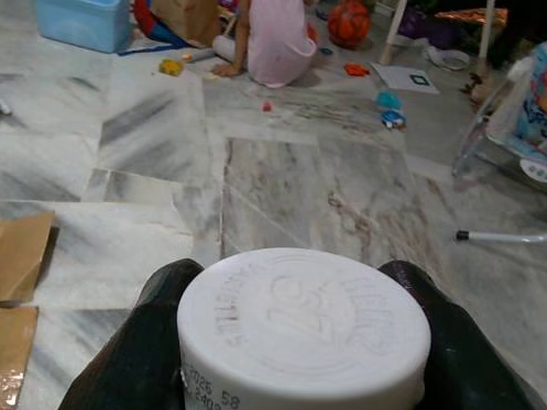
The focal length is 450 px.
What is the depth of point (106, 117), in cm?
131.1
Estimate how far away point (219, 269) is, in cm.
7.3
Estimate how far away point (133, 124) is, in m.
1.310
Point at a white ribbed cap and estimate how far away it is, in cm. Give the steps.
Position in the image: (306, 345)
Edges: (183, 369), (423, 369)
Apparent span = 423 - 183 = 240 px
True span ≈ 3.2 cm
Depth = focal length · true span / apparent span = 450 · 3.2 / 240 = 6.0 cm
